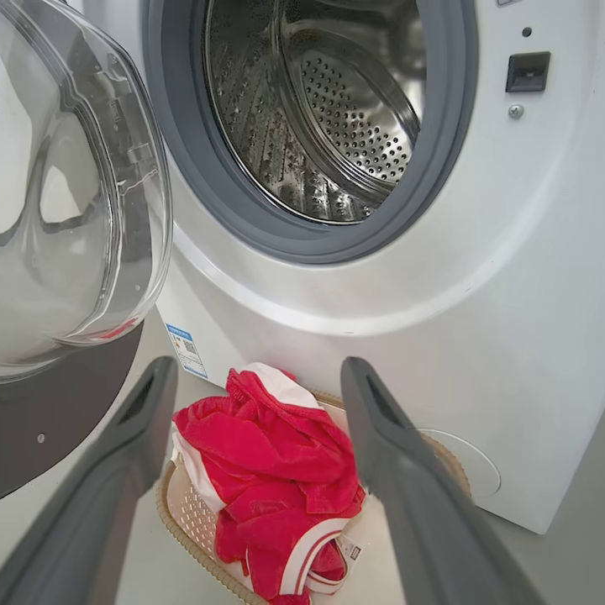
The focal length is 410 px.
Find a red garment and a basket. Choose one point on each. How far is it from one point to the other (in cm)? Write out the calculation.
Red garment: pixel (277, 455), depth ≈ 44.1 cm
Basket: pixel (192, 515), depth ≈ 45.7 cm
Gap in the image plane ≈ 12.0 cm
Depth gap = 45.7 - 44.1 = 1.6 cm
Distance = √(gap in the image plane² + depth gap²) = √(12.0² + 1.6²) = 12.1 cm
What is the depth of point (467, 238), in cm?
32.3
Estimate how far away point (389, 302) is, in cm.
40.4
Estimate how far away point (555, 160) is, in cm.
25.4
